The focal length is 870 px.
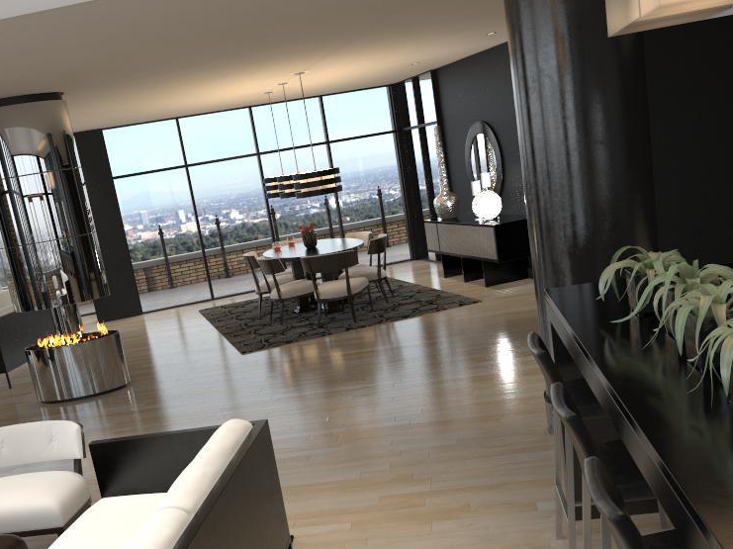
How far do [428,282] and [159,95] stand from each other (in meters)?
4.22

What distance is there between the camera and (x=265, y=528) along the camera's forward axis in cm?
339

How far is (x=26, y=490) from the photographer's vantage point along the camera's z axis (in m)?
4.16

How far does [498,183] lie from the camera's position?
11.2m

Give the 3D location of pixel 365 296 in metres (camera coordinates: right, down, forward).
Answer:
(-0.01, 0.29, 11.32)

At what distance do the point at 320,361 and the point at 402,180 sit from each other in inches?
258

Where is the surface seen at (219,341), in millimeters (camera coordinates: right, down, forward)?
(-1676, 762, 9869)

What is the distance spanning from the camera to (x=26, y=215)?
25.5ft

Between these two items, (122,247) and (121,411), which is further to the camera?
(122,247)

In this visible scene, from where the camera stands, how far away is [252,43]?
277 inches

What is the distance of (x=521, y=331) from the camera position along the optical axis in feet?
26.1

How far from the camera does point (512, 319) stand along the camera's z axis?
8.59m

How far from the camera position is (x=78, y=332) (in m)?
8.39

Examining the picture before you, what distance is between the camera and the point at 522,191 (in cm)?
1063

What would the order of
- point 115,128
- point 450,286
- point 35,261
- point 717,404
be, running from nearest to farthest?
point 717,404, point 35,261, point 450,286, point 115,128

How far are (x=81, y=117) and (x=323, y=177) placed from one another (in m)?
3.10

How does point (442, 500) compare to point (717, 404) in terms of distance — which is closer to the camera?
point (717, 404)

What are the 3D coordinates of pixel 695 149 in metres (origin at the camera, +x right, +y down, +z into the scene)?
(3.06, -1.14, 8.45)

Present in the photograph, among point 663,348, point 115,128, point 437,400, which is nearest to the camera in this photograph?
point 663,348

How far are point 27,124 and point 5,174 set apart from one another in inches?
18.9

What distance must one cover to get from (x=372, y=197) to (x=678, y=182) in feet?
20.6

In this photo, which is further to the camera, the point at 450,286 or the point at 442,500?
the point at 450,286

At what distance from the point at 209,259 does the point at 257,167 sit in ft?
5.17
